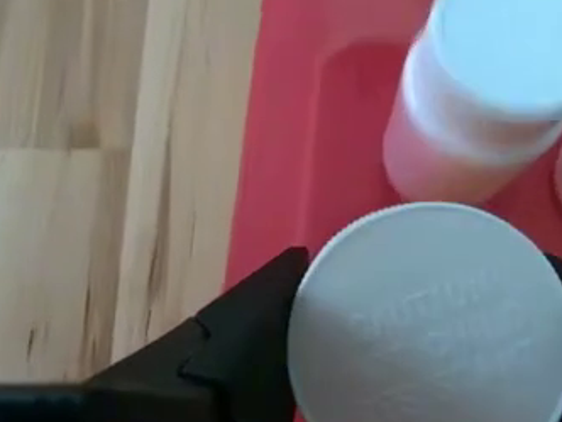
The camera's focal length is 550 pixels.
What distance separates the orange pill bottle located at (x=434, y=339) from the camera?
~78 mm
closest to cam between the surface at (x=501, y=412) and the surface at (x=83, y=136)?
the surface at (x=501, y=412)
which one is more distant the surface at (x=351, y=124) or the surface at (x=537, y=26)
the surface at (x=351, y=124)
